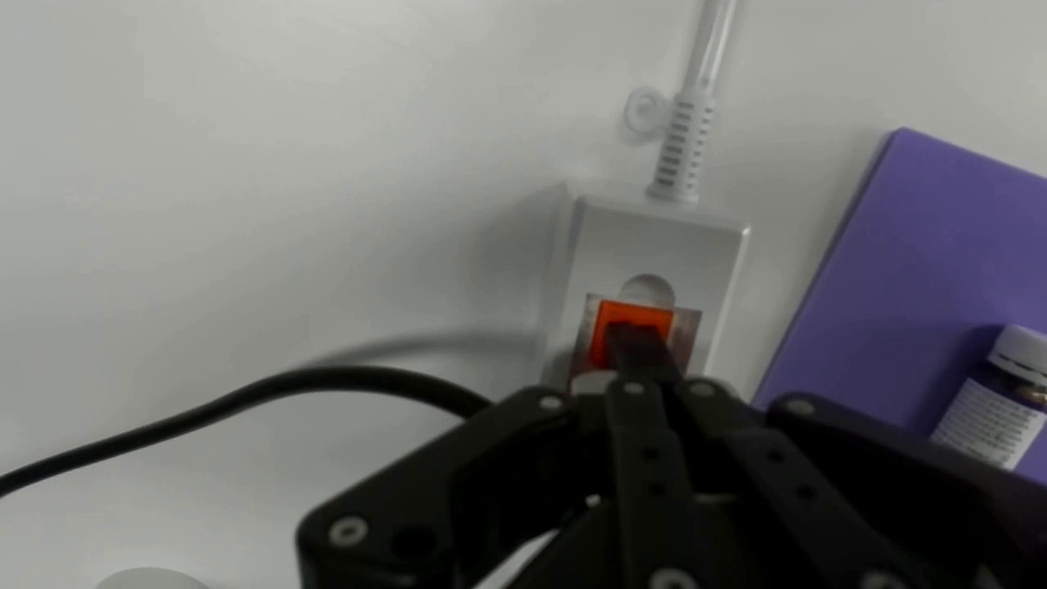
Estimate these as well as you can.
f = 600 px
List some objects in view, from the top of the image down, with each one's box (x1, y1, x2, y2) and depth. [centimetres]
- white round object: [624, 87, 671, 136], 19.1 cm
- purple box: [754, 128, 1047, 434], 20.4 cm
- white power strip: [537, 182, 749, 387], 16.5 cm

